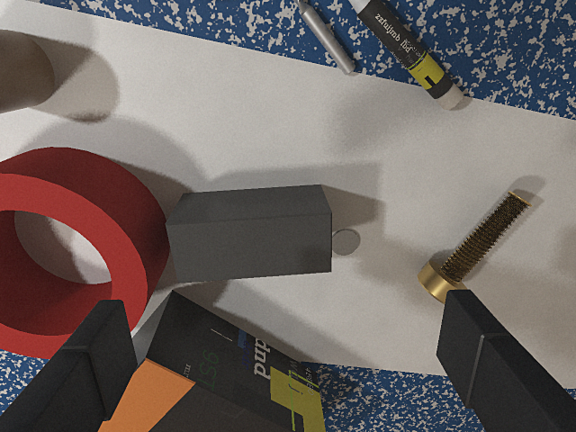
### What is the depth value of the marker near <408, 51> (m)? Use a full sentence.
Measured from the camera, the marker near <408, 51> is 0.176 metres away.

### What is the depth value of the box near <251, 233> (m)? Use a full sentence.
Measured from the camera, the box near <251, 233> is 0.179 metres away.

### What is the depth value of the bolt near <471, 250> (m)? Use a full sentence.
Measured from the camera, the bolt near <471, 250> is 0.219 metres away.

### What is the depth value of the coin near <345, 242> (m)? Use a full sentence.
Measured from the camera, the coin near <345, 242> is 0.232 metres away.

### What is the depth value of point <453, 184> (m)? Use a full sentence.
Measured from the camera, point <453, 184> is 0.221 metres away.

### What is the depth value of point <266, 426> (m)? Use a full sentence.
Measured from the camera, point <266, 426> is 0.216 metres away.

